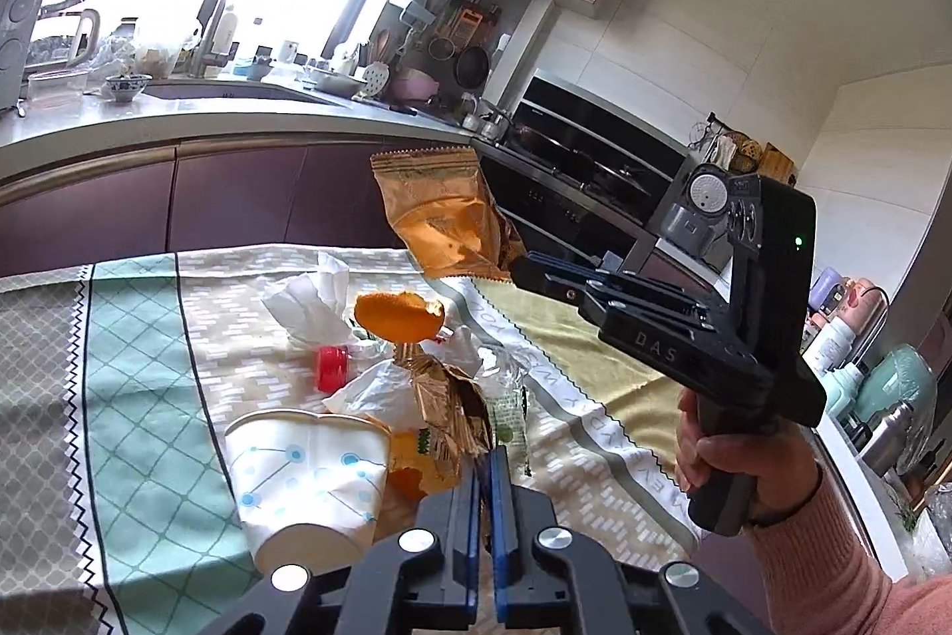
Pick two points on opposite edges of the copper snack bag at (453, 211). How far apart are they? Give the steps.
True size ≈ 5.1 cm
Edges: (400, 239), (490, 192)
Size in pixels = √((490 - 400)² + (239 - 192)²) = 102 px
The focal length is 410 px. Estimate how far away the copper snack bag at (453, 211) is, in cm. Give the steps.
Depth = focal length · true size / size in pixels = 410 · 5.1 / 102 = 20.5 cm
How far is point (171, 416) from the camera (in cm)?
19.0
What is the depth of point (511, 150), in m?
1.675
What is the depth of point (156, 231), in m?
0.476
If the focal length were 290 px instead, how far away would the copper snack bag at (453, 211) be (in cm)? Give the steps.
Depth = focal length · true size / size in pixels = 290 · 5.1 / 102 = 14.5 cm
